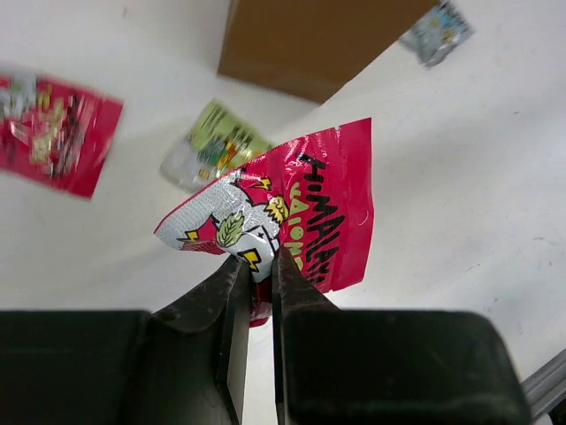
Operator: Give me the depth of the red foil packet @ x=309, y=213.
A: 0.085 meters
B: 0.142 meters
Robot: B: 0.142 meters
Operator: What distance separates point x=165, y=94 from the camera?
A: 0.316 meters
B: 0.658 meters
Robot: A: 0.316 meters
Operator: Is point x=318, y=162 nearer to the point the photo was taken from than point x=378, y=175?
A: No
B: Yes
Robot: B: Yes
Operator: What is the distance between the camera and point x=167, y=162?
A: 0.452 meters
B: 0.308 meters
C: 0.665 meters
D: 0.978 meters
Robot: B: 0.308 meters
Operator: From where this photo was taken, how far away is point x=465, y=65?
A: 0.160 meters
B: 0.259 meters
C: 0.419 meters
D: 0.680 meters
Robot: C: 0.419 meters
Operator: Point x=38, y=154: more than 0.11 meters from the lens or not?
A: Yes
B: No
Robot: A: Yes
Operator: How much is the distance from point x=167, y=162 to the red foil packet @ x=309, y=213?
A: 0.348 meters
B: 0.204 meters
Robot: B: 0.204 meters
Operator: What's the as-the-crow-flies distance from point x=318, y=162 to point x=465, y=65?
A: 0.392 meters
B: 1.545 meters
C: 0.778 meters
D: 3.066 meters
Robot: A: 0.392 meters
